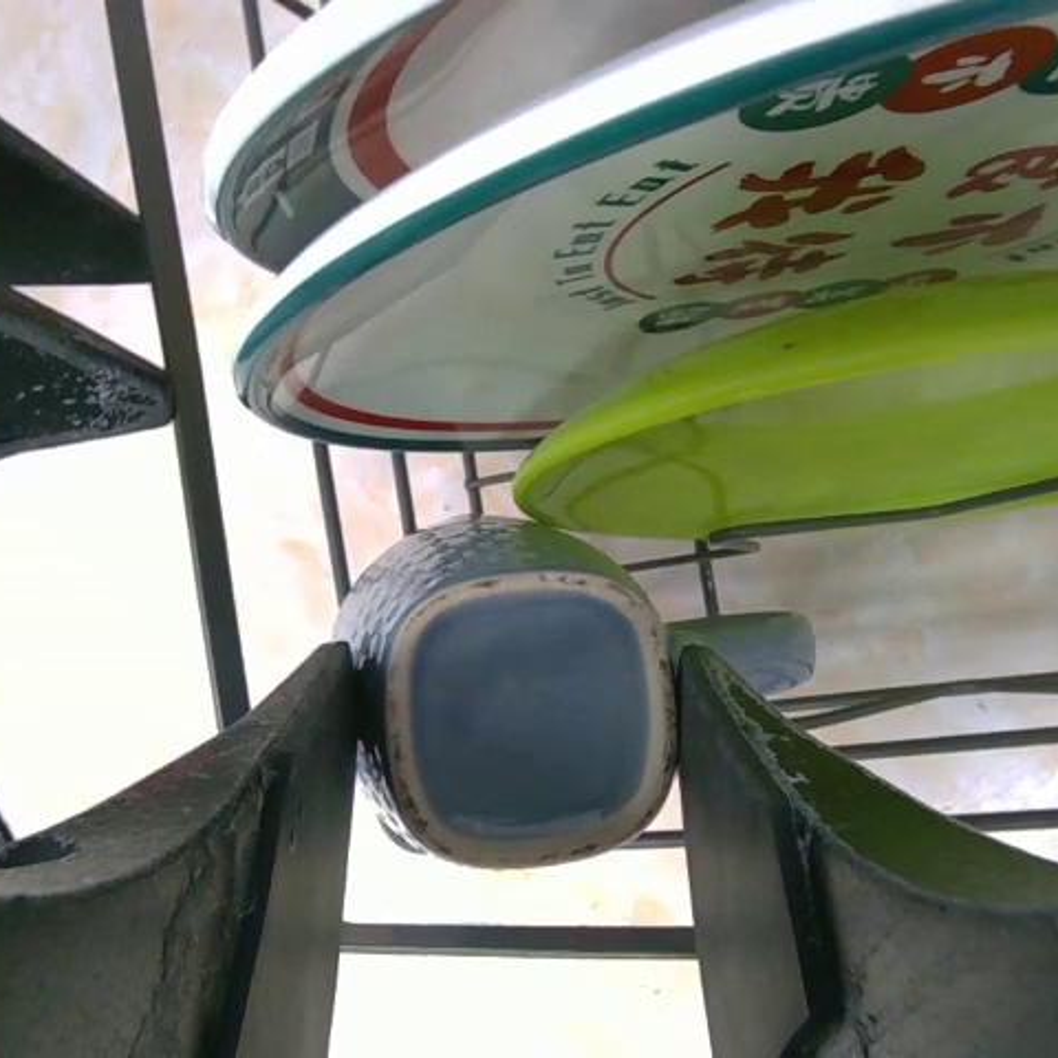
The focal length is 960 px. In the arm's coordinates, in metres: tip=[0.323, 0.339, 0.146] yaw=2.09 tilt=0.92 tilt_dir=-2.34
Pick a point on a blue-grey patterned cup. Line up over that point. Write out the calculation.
Blue-grey patterned cup: pixel (501, 629)
Where the gripper would land: (526, 666)
Error right in the picture ≈ 0.001 m
Error up in the picture ≈ 0.008 m
Picture right, in the arm's axes = (cos(yaw), sin(yaw)) = (cos(2.09), sin(2.09)) = (-0.496, 0.868)
Picture up, in the arm's axes = (-sin(yaw), cos(yaw)) = (-0.868, -0.496)
Move = error right * picture right + error up * picture up = 0.001 * (-0.496, 0.868) + 0.008 * (-0.868, -0.496) = (-0.007, -0.003) m
Target = tip + move = (0.323, 0.339) + (-0.007, -0.003) = (0.316, 0.336) m
Length of the move = sqrt((-0.007)^2 + (-0.003)^2) = 0.008 m
Lined up before moving (within 0.02 m)? 0.008 < 0.02, so yes
